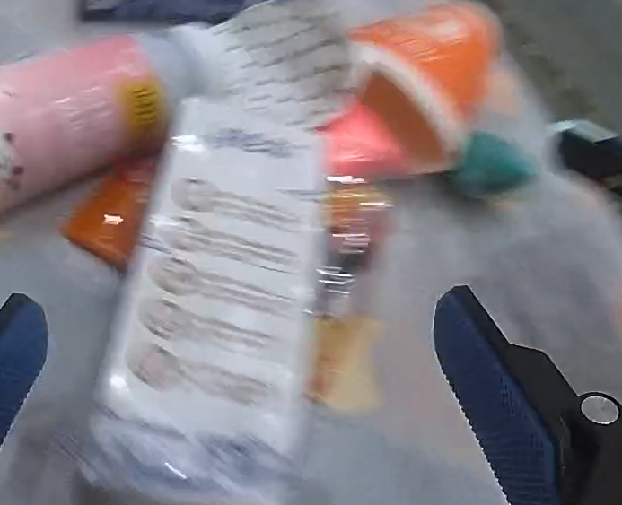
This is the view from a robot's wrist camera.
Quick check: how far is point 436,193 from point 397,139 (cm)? about 4.8 cm
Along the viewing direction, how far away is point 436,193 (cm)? about 27.5 cm
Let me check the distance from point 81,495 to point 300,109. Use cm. about 17.1 cm
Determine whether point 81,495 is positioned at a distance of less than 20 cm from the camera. yes
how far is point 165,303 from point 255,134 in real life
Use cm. about 6.6 cm
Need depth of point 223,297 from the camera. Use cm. about 15.2 cm
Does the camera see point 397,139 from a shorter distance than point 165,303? no
